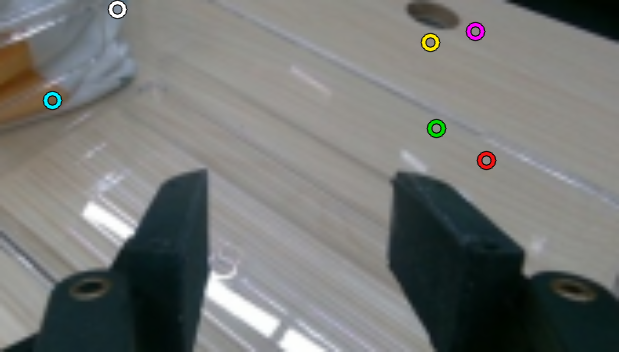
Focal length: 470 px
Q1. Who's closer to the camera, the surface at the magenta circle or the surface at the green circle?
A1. The surface at the green circle

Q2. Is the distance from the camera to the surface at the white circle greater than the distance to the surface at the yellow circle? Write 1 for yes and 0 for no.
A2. 0

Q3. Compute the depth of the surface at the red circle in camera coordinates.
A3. 31 cm

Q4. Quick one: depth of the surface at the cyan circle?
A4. 26 cm

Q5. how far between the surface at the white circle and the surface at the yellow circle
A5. 25 cm

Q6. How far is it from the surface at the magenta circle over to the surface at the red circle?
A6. 17 cm

